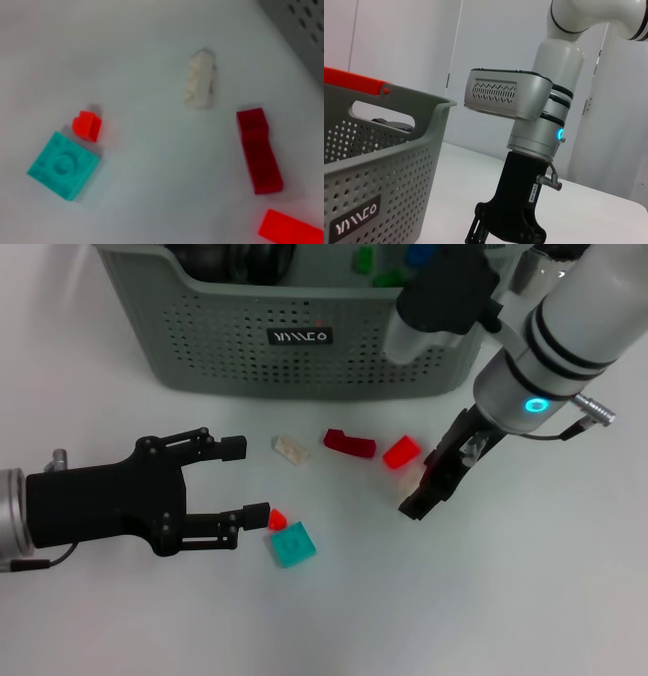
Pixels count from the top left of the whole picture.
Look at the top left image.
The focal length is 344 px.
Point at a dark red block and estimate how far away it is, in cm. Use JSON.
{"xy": [259, 150], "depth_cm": 20.2}
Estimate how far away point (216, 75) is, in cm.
22.5
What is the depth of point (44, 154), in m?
0.215
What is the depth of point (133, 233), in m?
0.207
